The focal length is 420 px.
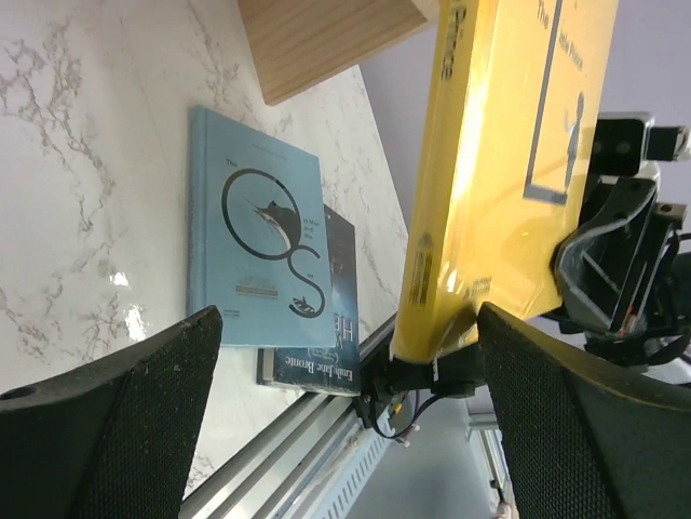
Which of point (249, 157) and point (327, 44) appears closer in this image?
point (249, 157)

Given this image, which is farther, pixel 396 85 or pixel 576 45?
pixel 396 85

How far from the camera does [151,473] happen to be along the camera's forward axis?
0.324ft

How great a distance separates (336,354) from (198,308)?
0.597 ft

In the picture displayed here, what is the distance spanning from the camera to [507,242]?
159 millimetres

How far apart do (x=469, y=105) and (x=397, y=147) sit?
72.1 centimetres

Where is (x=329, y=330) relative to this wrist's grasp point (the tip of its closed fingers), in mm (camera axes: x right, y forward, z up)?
(-19, 270, -50)

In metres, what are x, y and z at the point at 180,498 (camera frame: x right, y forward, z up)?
(-0.047, 0.117, -0.066)

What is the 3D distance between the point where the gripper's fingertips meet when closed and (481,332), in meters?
0.047

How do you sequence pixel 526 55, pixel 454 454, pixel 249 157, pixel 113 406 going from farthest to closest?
pixel 454 454, pixel 249 157, pixel 526 55, pixel 113 406

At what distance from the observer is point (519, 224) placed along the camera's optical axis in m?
0.165

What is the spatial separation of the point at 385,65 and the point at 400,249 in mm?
352

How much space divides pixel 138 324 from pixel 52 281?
0.061 m

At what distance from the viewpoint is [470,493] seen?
0.777 m

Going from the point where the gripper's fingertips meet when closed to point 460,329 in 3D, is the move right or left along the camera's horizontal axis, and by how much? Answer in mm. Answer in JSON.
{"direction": "right", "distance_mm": 39}

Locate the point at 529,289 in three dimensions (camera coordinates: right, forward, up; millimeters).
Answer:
(80, 188, -12)

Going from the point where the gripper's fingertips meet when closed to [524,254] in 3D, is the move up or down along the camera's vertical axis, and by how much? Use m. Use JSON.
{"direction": "up", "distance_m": 0.021}

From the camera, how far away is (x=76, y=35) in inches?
11.79

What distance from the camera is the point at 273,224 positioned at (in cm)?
40.1

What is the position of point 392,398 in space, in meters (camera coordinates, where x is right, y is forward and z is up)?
(0.056, 0.577, -0.187)

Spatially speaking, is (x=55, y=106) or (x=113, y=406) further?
(x=55, y=106)

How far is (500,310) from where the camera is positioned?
0.136m

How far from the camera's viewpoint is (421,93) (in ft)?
2.574

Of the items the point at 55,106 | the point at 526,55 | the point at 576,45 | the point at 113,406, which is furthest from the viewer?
the point at 55,106

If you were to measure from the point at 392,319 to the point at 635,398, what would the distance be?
599 millimetres

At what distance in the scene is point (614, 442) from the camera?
2.80 inches

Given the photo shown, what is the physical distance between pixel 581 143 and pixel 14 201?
0.311 metres
